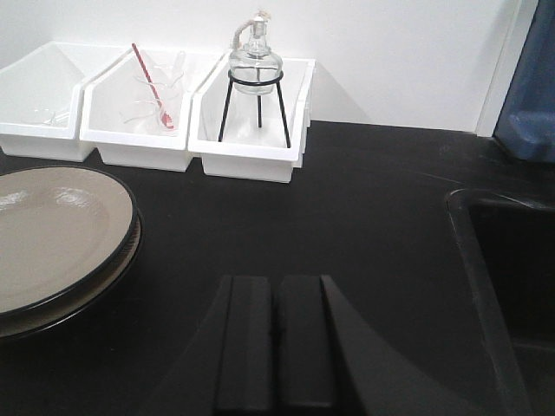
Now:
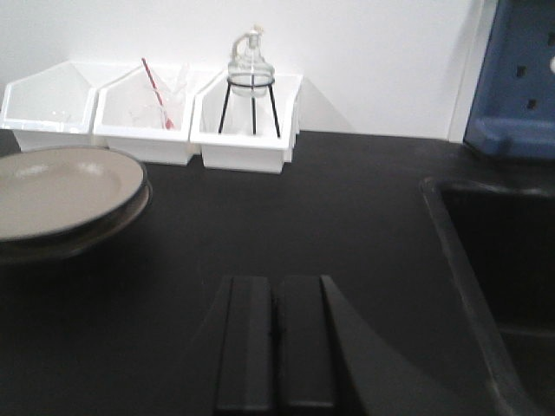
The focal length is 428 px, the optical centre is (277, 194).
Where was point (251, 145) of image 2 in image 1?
[257, 156]
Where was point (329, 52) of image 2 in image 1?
[345, 34]
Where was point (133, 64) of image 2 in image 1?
[125, 47]
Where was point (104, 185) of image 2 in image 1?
[90, 218]
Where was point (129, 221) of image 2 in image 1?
[118, 272]
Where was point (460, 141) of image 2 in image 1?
[489, 136]
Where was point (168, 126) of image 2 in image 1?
[165, 121]
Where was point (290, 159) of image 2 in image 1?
[300, 165]
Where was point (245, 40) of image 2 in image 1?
[249, 27]
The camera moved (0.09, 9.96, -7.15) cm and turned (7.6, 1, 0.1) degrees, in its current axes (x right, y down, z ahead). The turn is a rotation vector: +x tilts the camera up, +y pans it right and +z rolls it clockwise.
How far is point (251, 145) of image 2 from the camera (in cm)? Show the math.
In image 1: (257, 156)
Lens distortion: small
Without the rotation = (257, 156) rotated by (-7.6, -1, -0.1) degrees = (250, 213)
Disparity in y = 213 - 145 = 68 px
Pixels from centre = 213 - 194 = 19 px
Depth = (focal length * move down - pixels from centre * move ahead) / disparity = (428 * 9.96 - 19 * (-7.15)) / 68 = (4262.88 - (-135.85)) / 68 = 4398.73 / 68 = 64.7 cm
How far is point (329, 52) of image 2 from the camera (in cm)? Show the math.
In image 1: (345, 34)
Lens distortion: small
Without the rotation = (345, 34) rotated by (-7.6, -1, -0.1) degrees = (335, 96)
Disparity in y = 96 - 52 = 44 px
Pixels from centre = 96 - 194 = -98 px
Depth = (focal length * move down - pixels from centre * move ahead) / disparity = (428 * 9.96 - (-98) * (-7.15)) / 44 = (4262.88 - 700.7) / 44 = 3562.18 / 44 = 81.0 cm
